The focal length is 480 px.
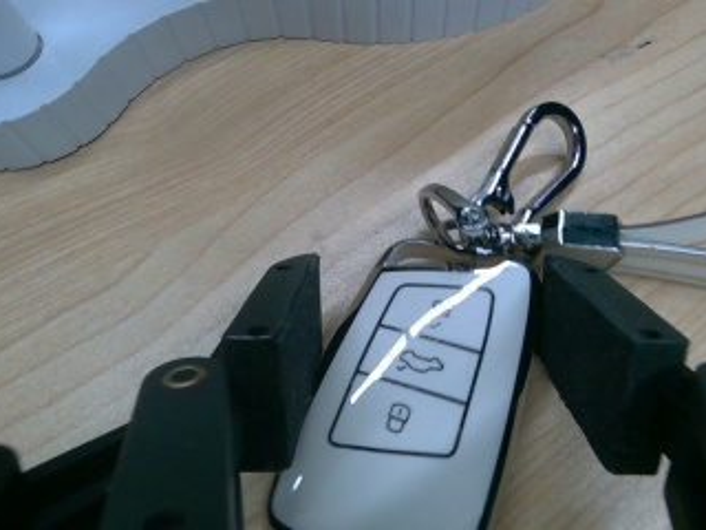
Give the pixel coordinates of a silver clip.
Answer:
[535, 155]

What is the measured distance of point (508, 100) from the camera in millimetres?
136

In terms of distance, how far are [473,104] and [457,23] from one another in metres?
0.029

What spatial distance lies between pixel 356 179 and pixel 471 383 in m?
0.067

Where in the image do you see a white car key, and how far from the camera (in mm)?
(424,374), 82 mm

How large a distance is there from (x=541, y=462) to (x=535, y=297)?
36 millimetres

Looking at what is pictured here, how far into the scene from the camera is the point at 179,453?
0.054 meters

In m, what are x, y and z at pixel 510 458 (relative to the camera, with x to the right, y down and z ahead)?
(0.033, 0.040, 0.097)

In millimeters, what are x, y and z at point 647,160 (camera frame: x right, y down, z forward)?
(80, -28, 124)

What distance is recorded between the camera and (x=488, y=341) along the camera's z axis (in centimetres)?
8.4

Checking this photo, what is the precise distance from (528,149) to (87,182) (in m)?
0.120

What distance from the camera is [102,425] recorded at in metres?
0.106

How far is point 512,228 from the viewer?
0.323 feet

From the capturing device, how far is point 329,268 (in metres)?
0.118

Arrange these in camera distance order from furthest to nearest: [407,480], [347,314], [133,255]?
[133,255] → [347,314] → [407,480]

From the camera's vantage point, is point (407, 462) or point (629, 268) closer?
point (407, 462)

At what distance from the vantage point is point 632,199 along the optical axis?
0.120 m

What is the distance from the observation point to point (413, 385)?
0.081m

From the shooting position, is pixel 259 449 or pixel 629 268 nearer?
pixel 259 449
